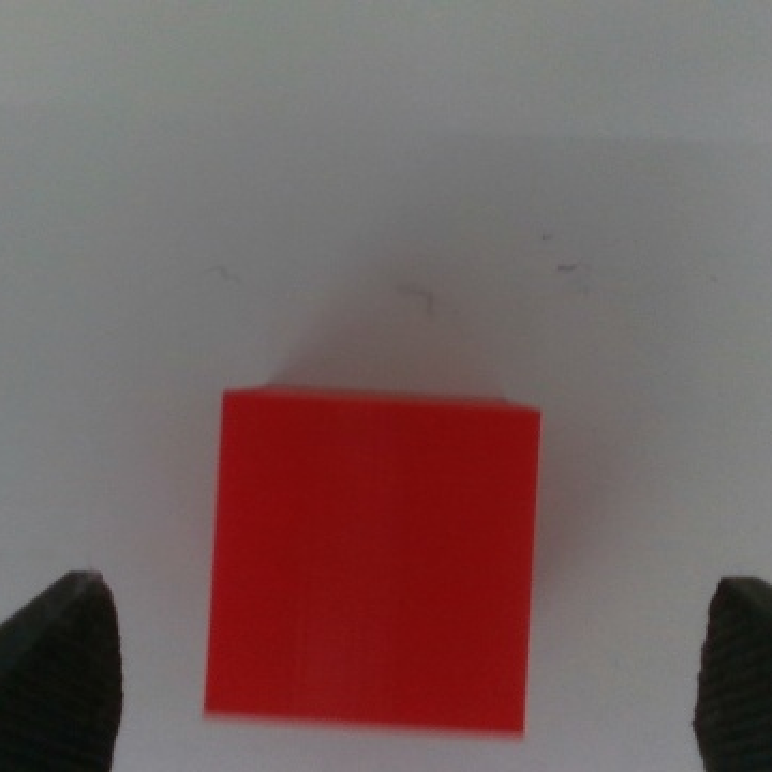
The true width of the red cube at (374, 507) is 50 mm.
